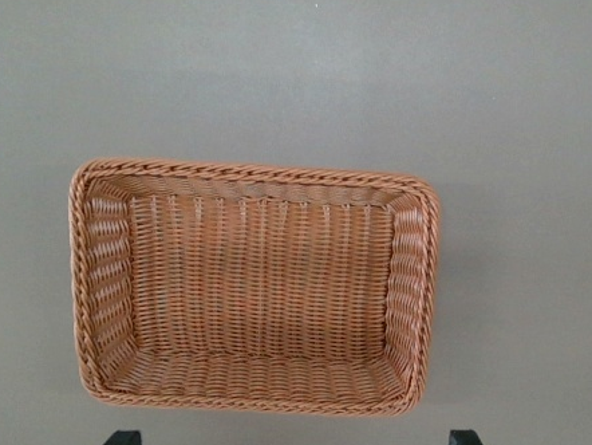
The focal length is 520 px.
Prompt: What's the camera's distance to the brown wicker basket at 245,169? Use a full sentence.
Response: The brown wicker basket at 245,169 has a depth from the camera of 472 millimeters.

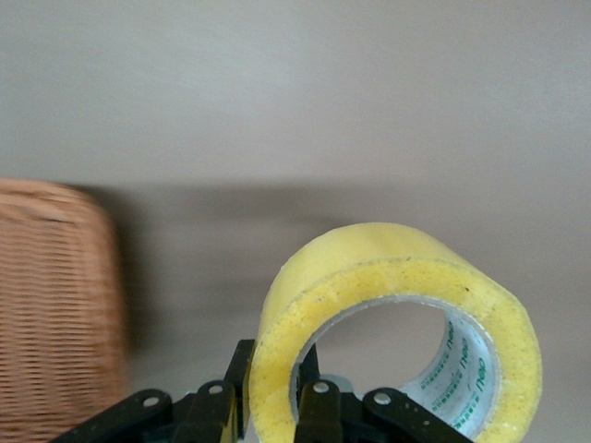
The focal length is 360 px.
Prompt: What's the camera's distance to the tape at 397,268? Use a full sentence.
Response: The tape at 397,268 has a depth from the camera of 122 millimeters.

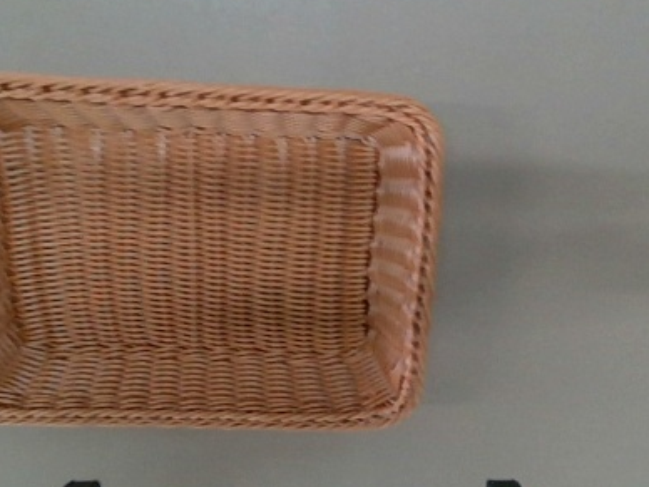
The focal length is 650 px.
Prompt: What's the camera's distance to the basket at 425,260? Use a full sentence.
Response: The basket at 425,260 has a depth from the camera of 429 millimeters.

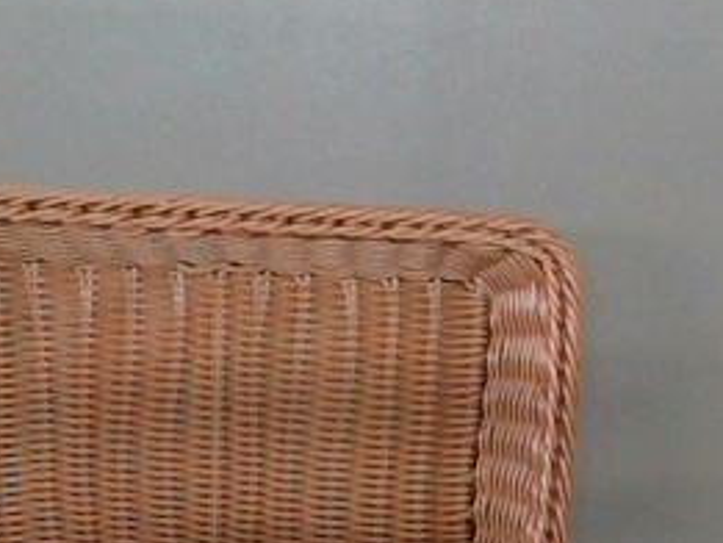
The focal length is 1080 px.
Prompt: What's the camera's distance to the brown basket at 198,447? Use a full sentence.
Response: The brown basket at 198,447 has a depth from the camera of 540 millimeters.

